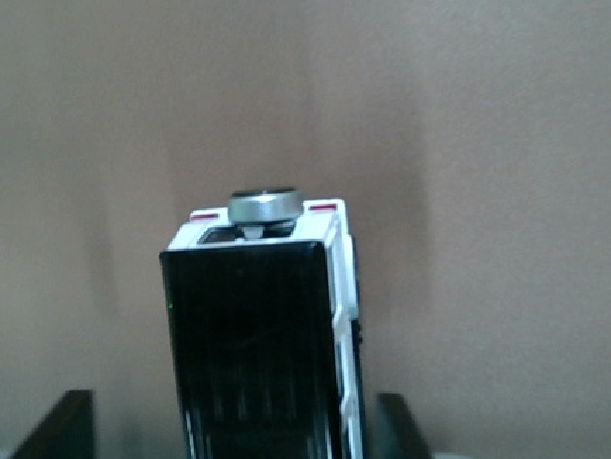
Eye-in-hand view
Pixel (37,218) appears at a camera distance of 0.176 meters.
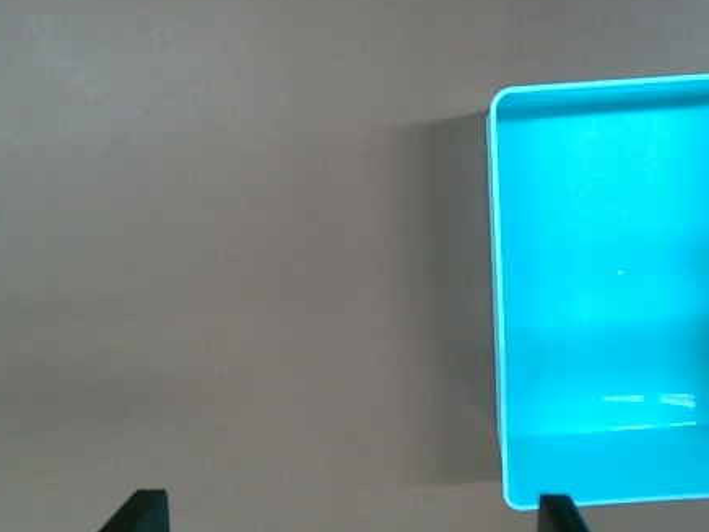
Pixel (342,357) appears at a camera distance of 0.564 meters.
